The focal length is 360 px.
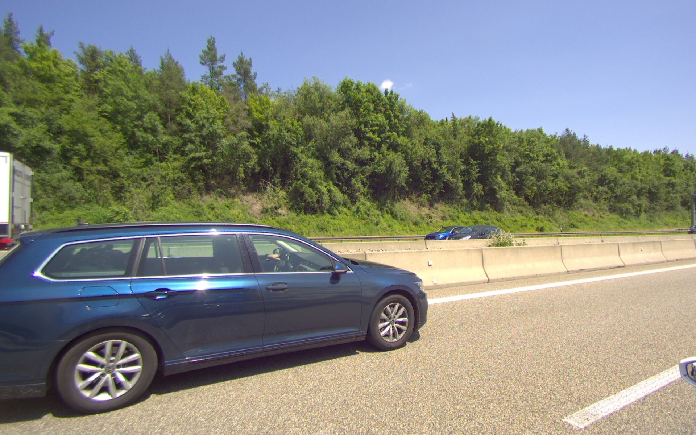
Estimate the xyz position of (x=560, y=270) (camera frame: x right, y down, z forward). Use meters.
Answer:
(6.17, 1.43, 10.48)

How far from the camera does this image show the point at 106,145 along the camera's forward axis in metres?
28.5

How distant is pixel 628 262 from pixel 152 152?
35.3 metres

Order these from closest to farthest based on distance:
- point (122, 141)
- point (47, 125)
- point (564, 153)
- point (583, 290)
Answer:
1. point (583, 290)
2. point (47, 125)
3. point (122, 141)
4. point (564, 153)

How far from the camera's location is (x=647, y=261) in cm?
1324

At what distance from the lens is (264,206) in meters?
34.4

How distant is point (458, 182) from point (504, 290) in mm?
44650

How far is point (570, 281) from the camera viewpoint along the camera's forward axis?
8.70 metres

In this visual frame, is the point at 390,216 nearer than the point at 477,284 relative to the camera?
No

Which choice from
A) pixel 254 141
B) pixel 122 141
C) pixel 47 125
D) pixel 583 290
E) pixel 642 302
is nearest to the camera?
pixel 642 302

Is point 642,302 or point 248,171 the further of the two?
point 248,171

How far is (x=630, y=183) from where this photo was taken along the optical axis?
72.7 metres

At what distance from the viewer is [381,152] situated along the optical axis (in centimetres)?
4243

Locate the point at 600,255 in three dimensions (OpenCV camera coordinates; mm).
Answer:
(8431, 1136, 12060)

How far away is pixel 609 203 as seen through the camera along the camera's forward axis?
239 ft

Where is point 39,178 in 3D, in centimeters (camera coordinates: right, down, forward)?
(-1137, -147, 1305)

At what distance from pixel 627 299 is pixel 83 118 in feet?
116

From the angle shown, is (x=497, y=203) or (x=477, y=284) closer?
(x=477, y=284)

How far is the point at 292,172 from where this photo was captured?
37.3 metres

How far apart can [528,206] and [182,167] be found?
53094 millimetres

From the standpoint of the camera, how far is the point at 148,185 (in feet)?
102

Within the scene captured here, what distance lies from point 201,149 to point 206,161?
1.22 meters

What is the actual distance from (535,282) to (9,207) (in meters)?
14.4
